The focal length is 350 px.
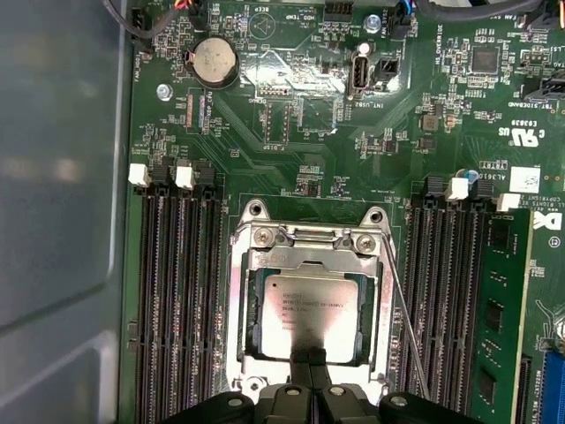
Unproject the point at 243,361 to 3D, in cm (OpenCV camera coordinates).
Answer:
(-1.7, 6.6, 16.0)

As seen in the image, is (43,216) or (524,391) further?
(524,391)

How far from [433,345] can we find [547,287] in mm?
59

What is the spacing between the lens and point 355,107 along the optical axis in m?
0.160

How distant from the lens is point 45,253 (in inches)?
4.67

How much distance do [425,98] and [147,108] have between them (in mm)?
129

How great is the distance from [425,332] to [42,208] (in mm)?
163

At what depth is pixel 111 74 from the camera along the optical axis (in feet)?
0.501

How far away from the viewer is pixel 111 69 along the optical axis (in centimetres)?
15.2

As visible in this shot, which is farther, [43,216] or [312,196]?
[312,196]

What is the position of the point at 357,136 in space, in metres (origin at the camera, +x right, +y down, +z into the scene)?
(0.035, -0.037, 0.161)

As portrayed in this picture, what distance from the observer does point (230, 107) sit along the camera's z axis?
163 mm

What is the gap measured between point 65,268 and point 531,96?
8.12 inches

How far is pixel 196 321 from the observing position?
0.167 m

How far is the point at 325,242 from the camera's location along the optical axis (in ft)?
0.514

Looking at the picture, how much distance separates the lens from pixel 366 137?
0.526 feet

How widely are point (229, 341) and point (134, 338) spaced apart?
4.7cm

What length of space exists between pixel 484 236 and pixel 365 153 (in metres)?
0.064

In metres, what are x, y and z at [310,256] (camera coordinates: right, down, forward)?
(0.013, 0.018, 0.156)

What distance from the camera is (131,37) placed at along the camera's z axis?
151mm
